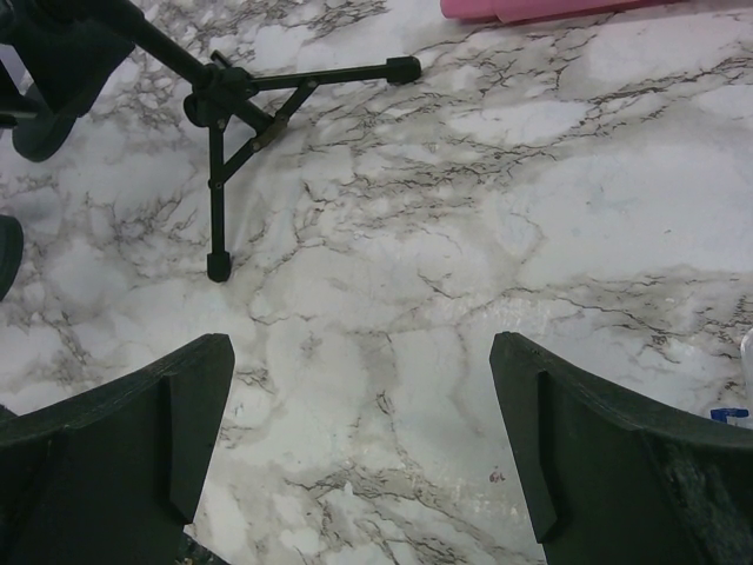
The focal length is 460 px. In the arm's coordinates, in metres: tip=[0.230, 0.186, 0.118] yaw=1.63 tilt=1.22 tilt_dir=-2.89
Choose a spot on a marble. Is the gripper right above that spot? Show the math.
Marble: at (553, 191)
Where the gripper would land: (464, 376)
Error right in the image: about 0.054 m
Error up in the image: about 0.090 m
Image right, in the arm's axes = (cos(yaw), sin(yaw)) = (cos(1.63), sin(1.63)) = (-0.059, 0.998)
Image up, in the arm's axes = (-sin(yaw), cos(yaw)) = (-0.998, -0.059)
Move = error right * image right + error up * image up = 0.054 * (-0.059, 0.998) + 0.090 * (-0.998, -0.059) = (-0.093, 0.049) m
Goal = tip + move = (0.230, 0.186) + (-0.093, 0.049) = (0.137, 0.235) m
Distance to move = sqrt((-0.093)^2 + 0.049^2) = 0.105 m
Lined up (within 0.02 m)? 0.105 >= 0.02, so no
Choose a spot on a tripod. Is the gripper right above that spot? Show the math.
Tripod: at (224, 87)
Where the gripper would land: (464, 376)
Error right in the image: about -0.117 m
Error up in the image: about 0.174 m
Image right, in the arm's axes = (cos(yaw), sin(yaw)) = (cos(1.63), sin(1.63)) = (-0.059, 0.998)
Image up, in the arm's axes = (-sin(yaw), cos(yaw)) = (-0.998, -0.059)
Move = error right * image right + error up * image up = -0.117 * (-0.059, 0.998) + 0.174 * (-0.998, -0.059) = (-0.167, -0.127) m
Goal = tip + move = (0.230, 0.186) + (-0.167, -0.127) = (0.063, 0.059) m
Distance to move = sqrt((-0.167)^2 + (-0.127)^2) = 0.210 m
Lined up (within 0.02 m)? 0.210 >= 0.02, so no
